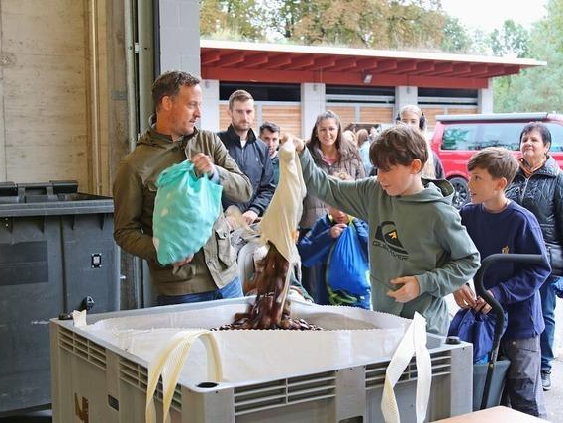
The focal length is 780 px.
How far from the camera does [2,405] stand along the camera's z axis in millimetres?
4267

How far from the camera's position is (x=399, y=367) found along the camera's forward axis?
2.01 meters

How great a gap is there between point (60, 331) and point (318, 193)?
1108mm

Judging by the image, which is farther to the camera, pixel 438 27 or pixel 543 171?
pixel 438 27

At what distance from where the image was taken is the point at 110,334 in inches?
93.2

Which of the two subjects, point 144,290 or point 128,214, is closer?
point 128,214

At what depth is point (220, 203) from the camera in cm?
322

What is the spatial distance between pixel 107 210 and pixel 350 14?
113 feet

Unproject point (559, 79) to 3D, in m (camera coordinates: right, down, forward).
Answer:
(12.00, -5.68, 33.87)

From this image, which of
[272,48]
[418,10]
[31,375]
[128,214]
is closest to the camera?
[128,214]

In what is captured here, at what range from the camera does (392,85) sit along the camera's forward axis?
77.3 ft

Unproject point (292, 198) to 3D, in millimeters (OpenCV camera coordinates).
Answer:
(33, -40, 2406)

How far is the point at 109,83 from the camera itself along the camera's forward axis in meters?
5.98

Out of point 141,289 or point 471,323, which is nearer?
point 471,323

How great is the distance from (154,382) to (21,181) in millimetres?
4738

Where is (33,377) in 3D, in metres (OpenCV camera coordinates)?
(-1.38, 0.92, 4.35)

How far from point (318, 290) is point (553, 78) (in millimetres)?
31371

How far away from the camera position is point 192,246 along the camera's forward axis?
304 centimetres

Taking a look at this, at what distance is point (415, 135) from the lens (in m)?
2.84

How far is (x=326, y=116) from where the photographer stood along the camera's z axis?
590 centimetres

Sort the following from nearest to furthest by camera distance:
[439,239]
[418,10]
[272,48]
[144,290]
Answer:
[439,239]
[144,290]
[272,48]
[418,10]

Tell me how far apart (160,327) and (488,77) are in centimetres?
2415

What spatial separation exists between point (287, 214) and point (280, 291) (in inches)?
11.0
